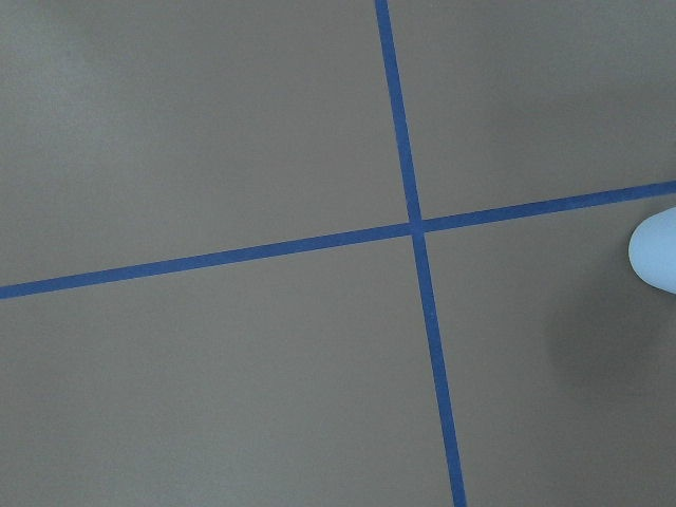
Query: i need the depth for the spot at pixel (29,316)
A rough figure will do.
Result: It's roughly 16 inches from the lens.
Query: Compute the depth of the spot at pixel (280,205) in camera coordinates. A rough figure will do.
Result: Around 15 inches.
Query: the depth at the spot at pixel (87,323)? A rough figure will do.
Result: I'd estimate 16 inches.
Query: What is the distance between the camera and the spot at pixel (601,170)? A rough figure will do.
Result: That's 15 inches.
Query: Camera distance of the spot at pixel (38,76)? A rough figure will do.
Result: I'd estimate 16 inches.
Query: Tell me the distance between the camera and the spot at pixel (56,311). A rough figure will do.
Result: About 16 inches from the camera.
